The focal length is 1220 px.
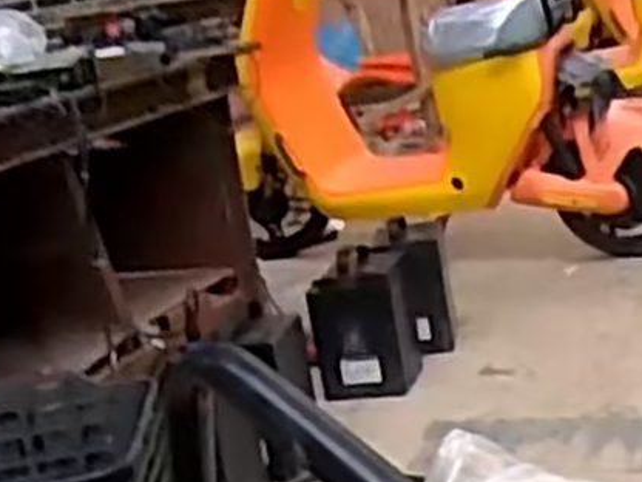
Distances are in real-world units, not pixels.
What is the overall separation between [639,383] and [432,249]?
59.9 cm

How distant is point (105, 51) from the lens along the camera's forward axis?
2458mm

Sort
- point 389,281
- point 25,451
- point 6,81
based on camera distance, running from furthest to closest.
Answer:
point 389,281, point 6,81, point 25,451

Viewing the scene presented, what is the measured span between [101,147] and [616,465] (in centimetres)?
122.0

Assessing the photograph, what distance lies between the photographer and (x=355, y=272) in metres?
2.43

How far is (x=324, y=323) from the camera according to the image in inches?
95.65

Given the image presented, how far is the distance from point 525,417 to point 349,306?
424 mm

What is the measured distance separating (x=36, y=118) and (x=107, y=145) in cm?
39.7

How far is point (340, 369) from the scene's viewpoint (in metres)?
2.44

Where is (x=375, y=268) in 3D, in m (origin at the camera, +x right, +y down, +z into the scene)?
(0.113, 0.056, 2.501)

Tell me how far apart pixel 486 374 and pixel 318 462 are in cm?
210.0

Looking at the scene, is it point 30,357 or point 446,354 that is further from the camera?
point 446,354

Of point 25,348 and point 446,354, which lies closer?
point 25,348

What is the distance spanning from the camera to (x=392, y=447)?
91.78 inches

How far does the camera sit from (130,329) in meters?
2.37

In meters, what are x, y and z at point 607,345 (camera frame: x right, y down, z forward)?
(0.598, 0.218, 2.496)

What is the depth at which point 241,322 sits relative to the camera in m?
2.19

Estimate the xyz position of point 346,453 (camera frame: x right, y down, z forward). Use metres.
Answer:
(0.009, 0.071, 0.409)

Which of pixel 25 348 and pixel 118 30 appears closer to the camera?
pixel 25 348

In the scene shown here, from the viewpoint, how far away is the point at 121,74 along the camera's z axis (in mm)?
2465

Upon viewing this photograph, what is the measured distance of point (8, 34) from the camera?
2.36 metres

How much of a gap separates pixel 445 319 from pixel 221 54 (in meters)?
0.77

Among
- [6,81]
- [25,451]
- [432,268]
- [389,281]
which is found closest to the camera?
[25,451]
